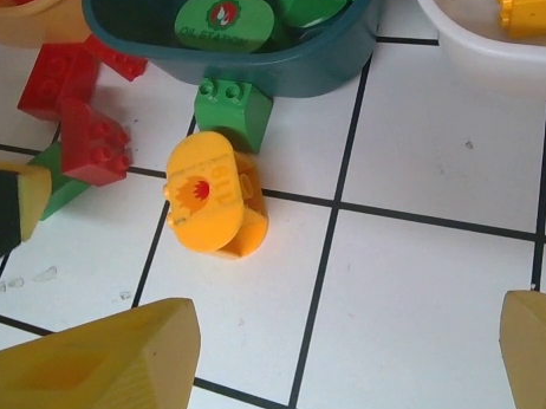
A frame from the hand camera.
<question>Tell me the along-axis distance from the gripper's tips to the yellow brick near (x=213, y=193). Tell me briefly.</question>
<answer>0.127 m forward.</answer>
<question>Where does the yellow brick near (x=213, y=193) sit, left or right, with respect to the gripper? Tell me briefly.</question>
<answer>left</answer>
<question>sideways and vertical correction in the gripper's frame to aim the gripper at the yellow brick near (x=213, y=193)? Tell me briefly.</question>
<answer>You'd move 0.063 m left and 0.049 m down.</answer>
